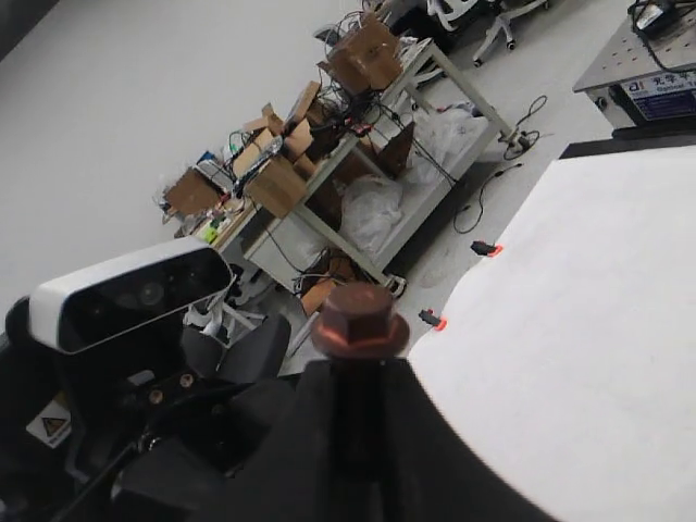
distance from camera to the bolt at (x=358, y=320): 10 cm
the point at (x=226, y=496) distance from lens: 7 cm
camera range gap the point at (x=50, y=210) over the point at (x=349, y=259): 126 cm
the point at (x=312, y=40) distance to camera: 452 cm
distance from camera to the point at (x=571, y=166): 73 cm
